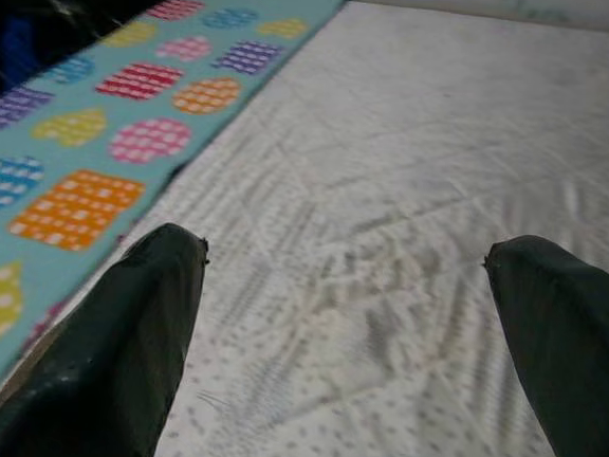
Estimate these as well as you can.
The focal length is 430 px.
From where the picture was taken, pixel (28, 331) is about 18.0 in away.
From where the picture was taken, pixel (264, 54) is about 36.0 in away.
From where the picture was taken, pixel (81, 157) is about 26.7 in away.
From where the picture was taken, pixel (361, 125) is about 28.4 in away.
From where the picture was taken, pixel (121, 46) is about 37.8 in away.
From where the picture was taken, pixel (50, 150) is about 27.3 in away.
